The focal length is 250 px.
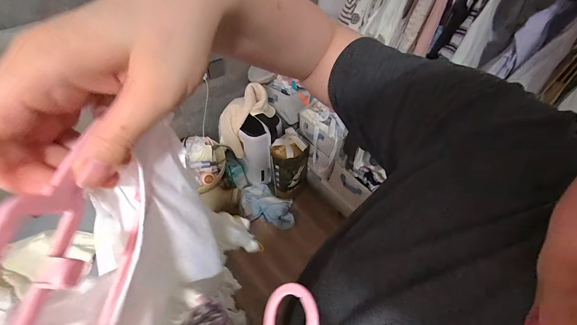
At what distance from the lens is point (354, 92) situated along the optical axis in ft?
0.92

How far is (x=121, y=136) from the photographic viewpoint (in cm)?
12.9

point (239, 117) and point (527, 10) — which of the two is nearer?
point (527, 10)

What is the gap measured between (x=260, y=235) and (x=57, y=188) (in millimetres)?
1415

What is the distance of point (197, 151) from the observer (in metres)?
1.38

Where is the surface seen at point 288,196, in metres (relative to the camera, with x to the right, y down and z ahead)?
(0.001, 0.209, 1.561)

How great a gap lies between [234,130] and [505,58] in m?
1.09

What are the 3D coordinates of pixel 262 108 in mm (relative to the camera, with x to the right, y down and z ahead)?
(-137, -286, 1334)

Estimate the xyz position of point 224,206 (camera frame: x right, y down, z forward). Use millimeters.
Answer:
(-382, 265, 1515)

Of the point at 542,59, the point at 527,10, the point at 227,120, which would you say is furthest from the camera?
the point at 227,120

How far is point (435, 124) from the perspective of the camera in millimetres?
232

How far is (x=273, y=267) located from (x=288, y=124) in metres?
0.81

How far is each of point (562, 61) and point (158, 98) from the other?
0.83 metres

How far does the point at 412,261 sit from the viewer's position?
217mm

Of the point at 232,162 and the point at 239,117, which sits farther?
the point at 232,162

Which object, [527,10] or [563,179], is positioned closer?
[563,179]

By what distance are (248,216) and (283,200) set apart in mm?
236

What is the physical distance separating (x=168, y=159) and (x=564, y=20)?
2.909 feet

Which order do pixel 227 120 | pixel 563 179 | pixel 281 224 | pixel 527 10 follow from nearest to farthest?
pixel 563 179 → pixel 527 10 → pixel 227 120 → pixel 281 224

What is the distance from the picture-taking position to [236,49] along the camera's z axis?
0.697 ft

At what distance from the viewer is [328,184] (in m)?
1.44

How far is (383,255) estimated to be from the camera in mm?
242

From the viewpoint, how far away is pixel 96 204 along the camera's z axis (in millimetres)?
165
